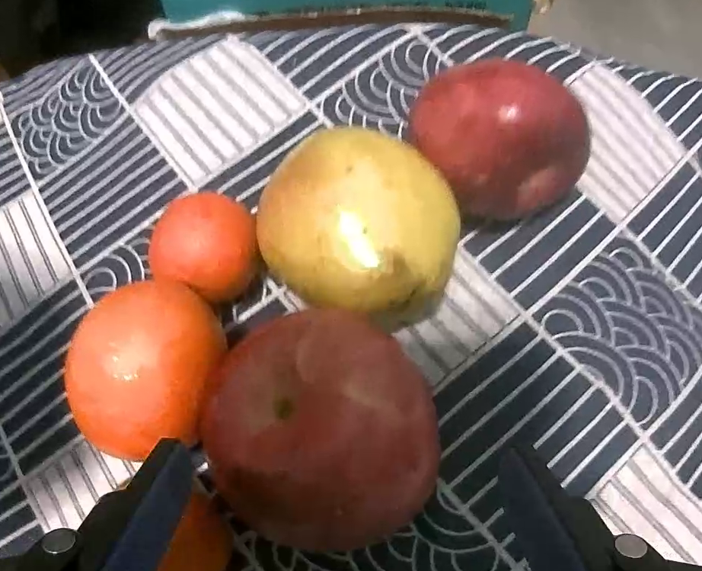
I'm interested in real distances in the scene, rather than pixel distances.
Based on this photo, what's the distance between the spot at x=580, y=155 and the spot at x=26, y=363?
265 millimeters
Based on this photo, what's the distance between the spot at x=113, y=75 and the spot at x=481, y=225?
234 millimeters
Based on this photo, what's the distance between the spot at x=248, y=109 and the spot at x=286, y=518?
201 millimeters
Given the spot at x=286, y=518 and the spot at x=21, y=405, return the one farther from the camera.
the spot at x=21, y=405
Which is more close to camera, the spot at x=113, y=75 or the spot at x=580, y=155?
the spot at x=580, y=155
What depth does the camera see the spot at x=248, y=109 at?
235 millimeters
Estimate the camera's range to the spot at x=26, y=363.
184 millimeters
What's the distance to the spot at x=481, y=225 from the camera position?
207 millimeters
